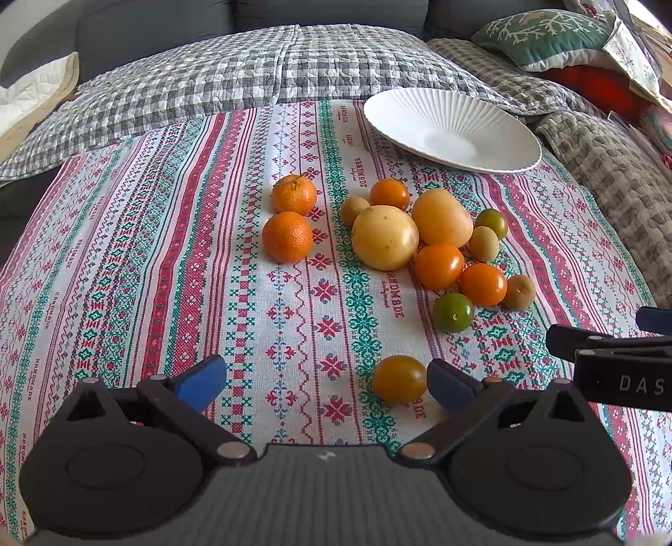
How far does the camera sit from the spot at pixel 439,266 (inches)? 8.1 inches
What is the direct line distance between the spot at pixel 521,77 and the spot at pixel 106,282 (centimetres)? 70.3 centimetres
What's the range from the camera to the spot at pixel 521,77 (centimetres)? 40.0 centimetres
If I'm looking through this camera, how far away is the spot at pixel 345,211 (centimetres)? 25.2 centimetres
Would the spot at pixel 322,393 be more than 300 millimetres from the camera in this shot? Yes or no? no
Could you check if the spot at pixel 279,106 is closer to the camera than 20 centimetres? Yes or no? no
